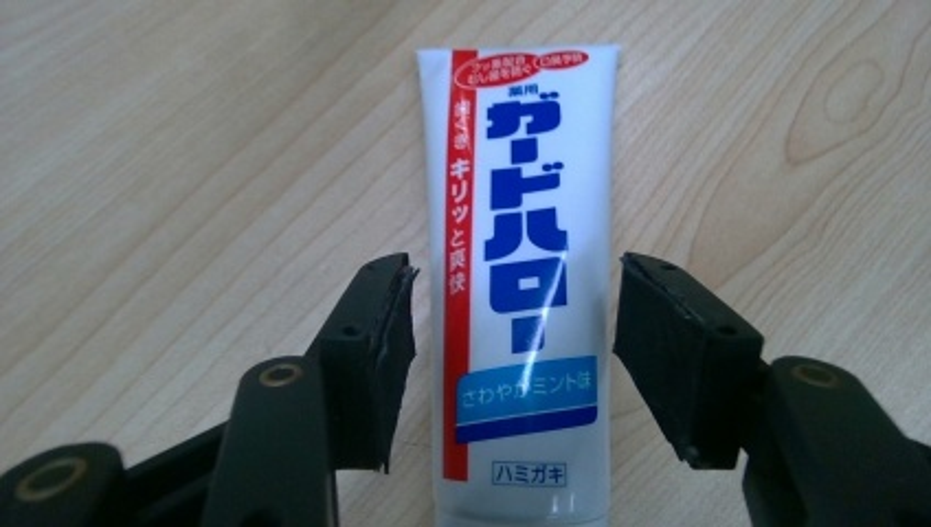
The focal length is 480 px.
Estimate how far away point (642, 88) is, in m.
0.15
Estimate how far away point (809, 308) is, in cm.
13.5
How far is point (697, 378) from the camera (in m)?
0.07
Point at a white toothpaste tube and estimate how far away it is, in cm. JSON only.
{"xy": [519, 104], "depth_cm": 12.8}
